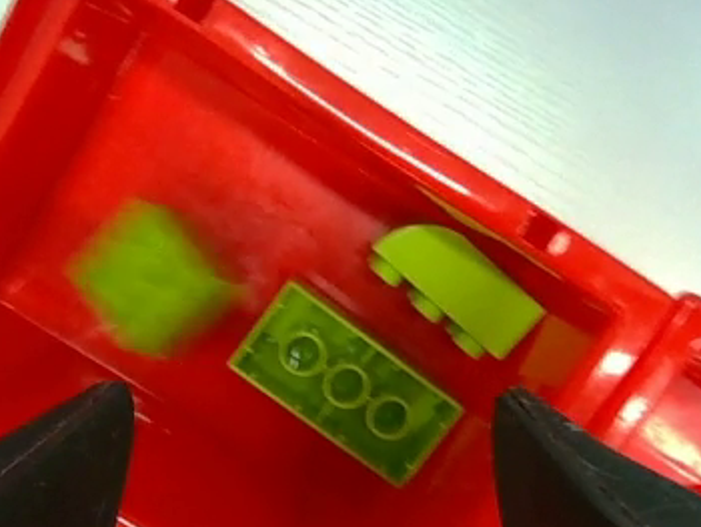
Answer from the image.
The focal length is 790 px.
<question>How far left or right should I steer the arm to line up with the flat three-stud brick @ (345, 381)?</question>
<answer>The off-center distance of the flat three-stud brick @ (345, 381) from the gripper centerline is 8 millimeters to the right.</answer>
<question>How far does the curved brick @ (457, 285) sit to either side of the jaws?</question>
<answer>I need to move sideways to line up with the curved brick @ (457, 285), and the move is 39 millimeters to the right.</answer>
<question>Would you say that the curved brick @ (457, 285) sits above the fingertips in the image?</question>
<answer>Yes.</answer>
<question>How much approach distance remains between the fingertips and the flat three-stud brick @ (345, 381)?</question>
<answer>Along the tool axis, the flat three-stud brick @ (345, 381) sits beyond the tool tip by 50 millimeters.</answer>
